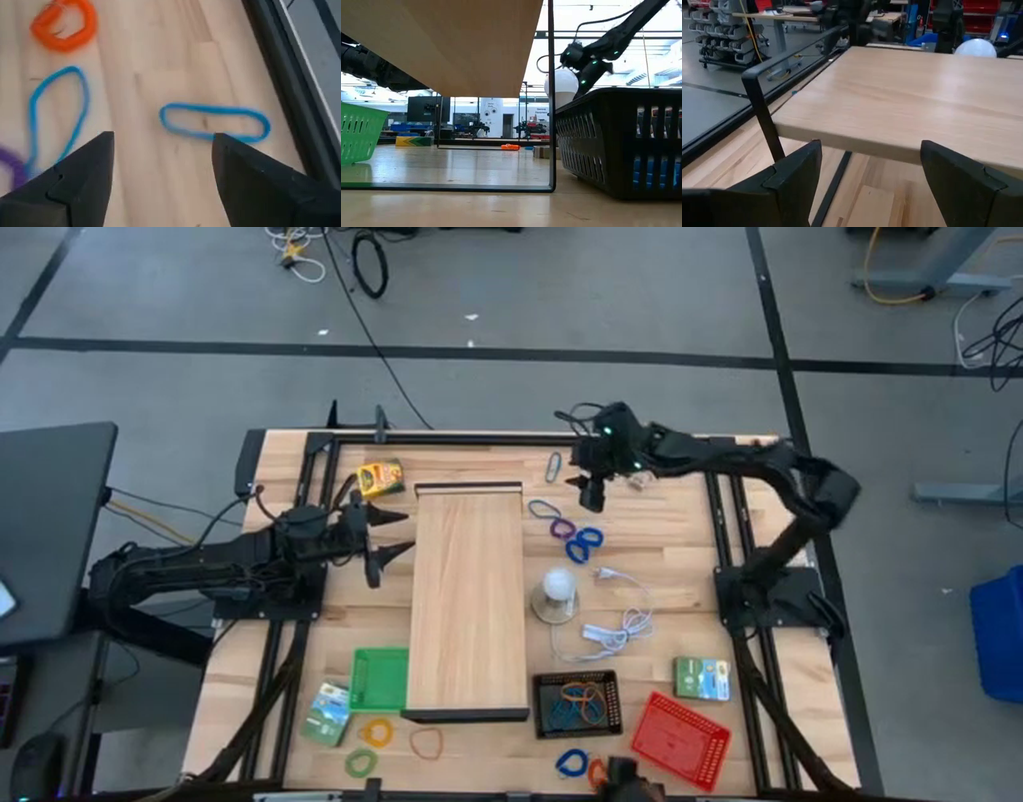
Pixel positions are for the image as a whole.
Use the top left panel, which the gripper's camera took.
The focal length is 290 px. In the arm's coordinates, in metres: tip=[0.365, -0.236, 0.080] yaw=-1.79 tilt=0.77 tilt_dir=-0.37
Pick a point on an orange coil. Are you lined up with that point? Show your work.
Orange coil: pixel (65, 20)
Where the gripper would land if it went straight down: (138, 174)
Offset right in the image ≈ -0.058 m
Offset up in the image ≈ 0.114 m
Image right, in the arm's axes = (cos(yaw), sin(yaw)) = (cos(-1.79), sin(-1.79)) = (-0.217, -0.976)
Image up, in the arm's axes = (-sin(yaw), cos(yaw)) = (0.976, -0.217)
Move = offset right · image right + offset up · image up = -0.058 · (-0.217, -0.976) + 0.114 · (0.976, -0.217) = (0.124, 0.032) m
Goal = tip + move = (0.365, -0.236) + (0.124, 0.032) = (0.489, -0.204) m
Length of the move = √(0.124² + 0.032²) = 0.128 m
Lined up (within 0.02 m)? 0.128 ≥ 0.02, so no
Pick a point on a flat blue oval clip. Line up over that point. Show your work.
Flat blue oval clip: pixel (214, 120)
Where the gripper would land if it went straight down: (138, 174)
Offset right in the image ≈ 0.055 m
Offset up in the image ≈ 0.039 m
Image right, in the arm's axes = (cos(yaw), sin(yaw)) = (cos(-1.79), sin(-1.79)) = (-0.217, -0.976)
Image up, in the arm's axes = (-sin(yaw), cos(yaw)) = (0.976, -0.217)
Move = offset right · image right + offset up · image up = 0.055 · (-0.217, -0.976) + 0.039 · (0.976, -0.217) = (0.026, -0.062) m
Goal = tip + move = (0.365, -0.236) + (0.026, -0.062) = (0.391, -0.298) m
Length of the move = √(0.026² + (-0.062)²) = 0.067 m
Lined up before moving (within 0.02 m)? 0.067 ≥ 0.02, so no
